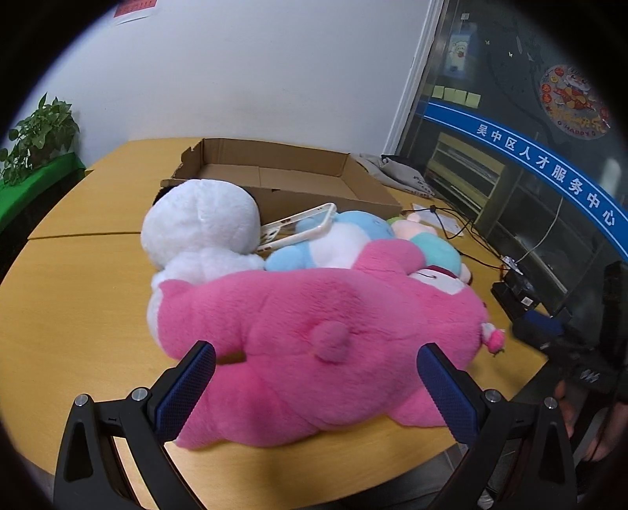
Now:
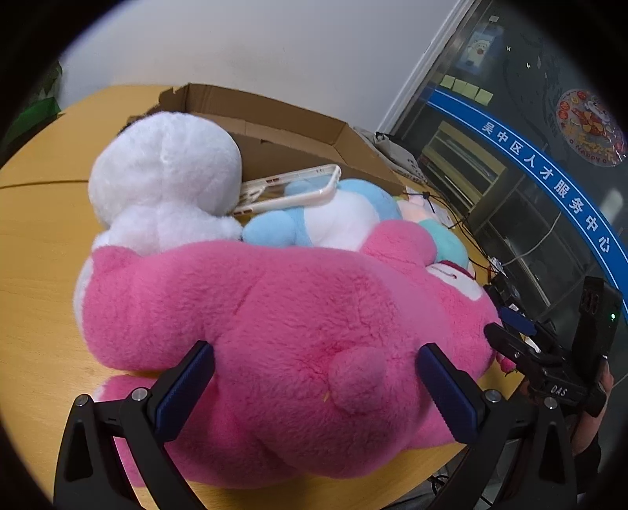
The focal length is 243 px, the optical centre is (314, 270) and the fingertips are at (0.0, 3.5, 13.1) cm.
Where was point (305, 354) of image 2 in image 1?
[298, 328]
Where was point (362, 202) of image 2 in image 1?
[354, 229]
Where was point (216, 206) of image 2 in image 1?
[243, 247]
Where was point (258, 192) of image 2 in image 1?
[276, 231]
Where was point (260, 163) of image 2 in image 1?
[274, 208]
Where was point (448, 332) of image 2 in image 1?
[421, 319]
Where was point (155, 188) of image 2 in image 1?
[197, 239]
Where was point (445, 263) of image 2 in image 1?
[430, 268]
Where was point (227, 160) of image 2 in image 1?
[247, 213]
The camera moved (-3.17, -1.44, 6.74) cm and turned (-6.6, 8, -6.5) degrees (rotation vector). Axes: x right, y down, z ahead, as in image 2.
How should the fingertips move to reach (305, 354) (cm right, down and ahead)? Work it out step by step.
Match in image 1: (298, 328)
Lens distortion: small
Without the rotation = (298, 328) rotated by (6.6, -8, 6.5) degrees = (259, 296)
Shift in y = 296 - 354 = -58 px
Pixels from centre = 296 - 270 = 26 px
Depth = (focal length * move down - pixels from centre * move ahead) / shift = (243 * (-1.44) - 26 * 6.74) / (-58) = (-349.92 - 175.24) / (-58) = -525.16 / (-58) = 9.1 cm
Right of the camera ~ -0.4 cm
Down from the camera ~ 3.3 cm
From the fingertips = (right, down, depth) - fingertips = (-0.4, 3.3, 9.1) - (0.0, 3.5, 13.1) = (-0.4, -0.2, -4.0) cm
Would the fingertips close on that exact spot? maybe
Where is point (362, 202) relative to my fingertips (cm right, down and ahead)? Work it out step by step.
Match in image 1: (354, 229)
Lens distortion: small
Without the rotation = (354, 229) rotated by (6.6, -8, 6.5) degrees = (326, 203)
Shift in x = 326 - 362 = -36 px
Pixels from centre = 326 - 314 = 12 px
Depth = (focal length * move right - pixels from centre * move ahead) / shift = (243 * (-3.17) - 12 * 6.74) / (-36) = (-770.31 - 80.88) / (-36) = -851.19 / (-36) = 23.6 cm
Right of the camera ~ 4.8 cm
Down from the camera ~ -7.0 cm
From the fingertips = (right, down, depth) - fingertips = (4.8, -7.0, 23.6) - (0.0, 3.5, 13.1) = (4.8, -10.5, 10.5) cm
Would the fingertips close on that exact spot? no
